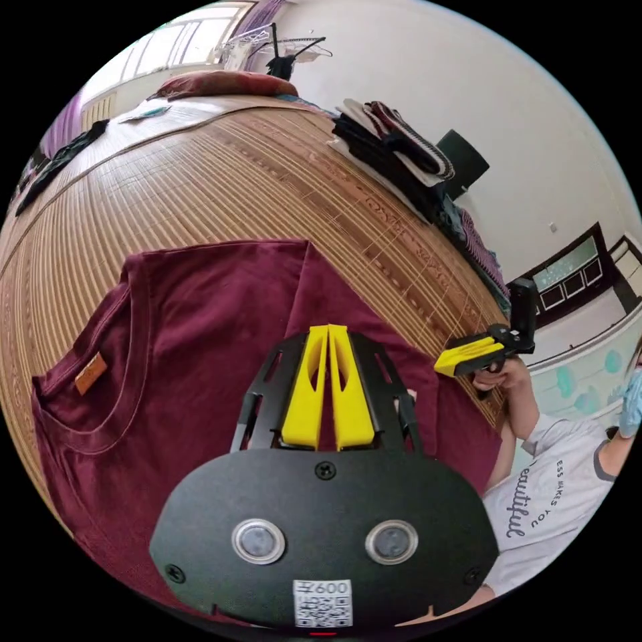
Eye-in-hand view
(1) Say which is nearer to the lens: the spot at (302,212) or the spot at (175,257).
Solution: The spot at (175,257).
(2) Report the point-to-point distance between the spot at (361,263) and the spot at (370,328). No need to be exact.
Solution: 11 centimeters.
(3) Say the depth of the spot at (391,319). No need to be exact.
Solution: 27 centimeters.
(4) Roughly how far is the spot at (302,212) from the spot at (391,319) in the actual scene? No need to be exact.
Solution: 22 centimeters.
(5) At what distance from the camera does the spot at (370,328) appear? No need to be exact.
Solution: 23 centimeters.
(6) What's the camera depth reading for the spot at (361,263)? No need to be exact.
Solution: 28 centimeters.
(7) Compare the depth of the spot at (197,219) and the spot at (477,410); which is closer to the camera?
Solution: The spot at (197,219).
